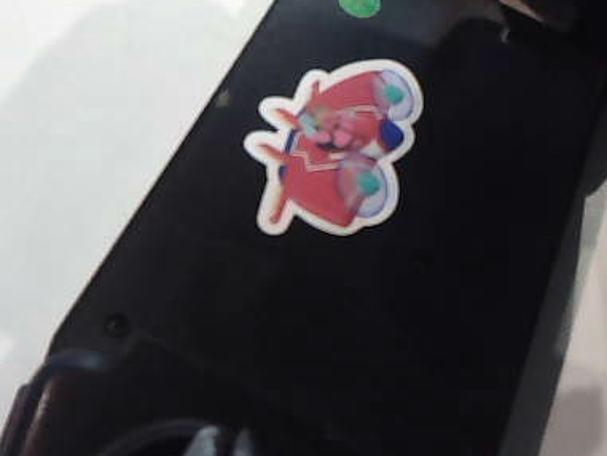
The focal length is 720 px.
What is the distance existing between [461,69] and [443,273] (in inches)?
1.97

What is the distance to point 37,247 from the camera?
0.15 metres

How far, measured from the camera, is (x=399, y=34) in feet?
0.53

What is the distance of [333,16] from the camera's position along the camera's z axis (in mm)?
160

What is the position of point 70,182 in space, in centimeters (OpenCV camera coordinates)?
(-5.1, -1.0, 15.9)

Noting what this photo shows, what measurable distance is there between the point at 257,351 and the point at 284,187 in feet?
0.11

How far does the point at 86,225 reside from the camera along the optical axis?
156 mm

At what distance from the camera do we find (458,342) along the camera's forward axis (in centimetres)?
13.5

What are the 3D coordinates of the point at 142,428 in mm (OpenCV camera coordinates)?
(-25, 31, 113)

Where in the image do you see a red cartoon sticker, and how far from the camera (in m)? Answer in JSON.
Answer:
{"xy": [328, 149], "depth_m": 0.145}

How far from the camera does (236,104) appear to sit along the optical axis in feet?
0.48

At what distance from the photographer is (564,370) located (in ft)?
0.58

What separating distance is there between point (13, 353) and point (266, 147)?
0.06m

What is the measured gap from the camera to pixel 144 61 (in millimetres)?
174

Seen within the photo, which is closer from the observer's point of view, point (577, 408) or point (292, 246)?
point (292, 246)

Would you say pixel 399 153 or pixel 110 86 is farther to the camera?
pixel 110 86

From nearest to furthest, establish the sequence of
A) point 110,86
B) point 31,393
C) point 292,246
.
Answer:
point 31,393 < point 292,246 < point 110,86

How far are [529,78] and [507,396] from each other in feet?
0.24
